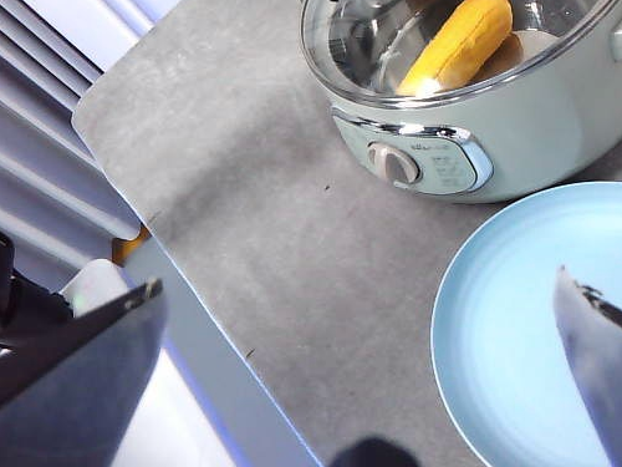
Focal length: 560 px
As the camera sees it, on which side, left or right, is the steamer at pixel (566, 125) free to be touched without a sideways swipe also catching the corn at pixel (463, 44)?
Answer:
right
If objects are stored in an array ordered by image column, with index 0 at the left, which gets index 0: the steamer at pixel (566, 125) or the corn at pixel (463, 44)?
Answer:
the corn
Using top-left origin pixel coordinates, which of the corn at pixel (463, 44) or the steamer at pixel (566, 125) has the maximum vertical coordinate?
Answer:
the steamer
